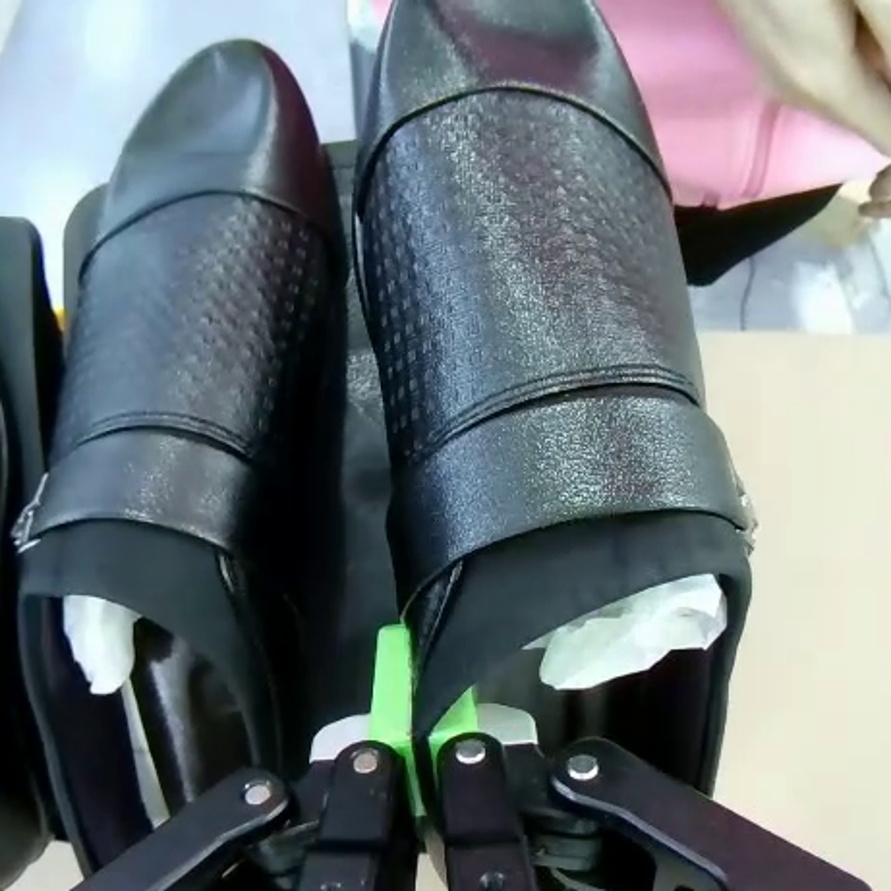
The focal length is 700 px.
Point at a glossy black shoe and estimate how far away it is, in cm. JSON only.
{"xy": [559, 455], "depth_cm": 11.0}
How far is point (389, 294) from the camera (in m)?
0.138
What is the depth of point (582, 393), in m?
0.114
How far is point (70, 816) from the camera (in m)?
0.165
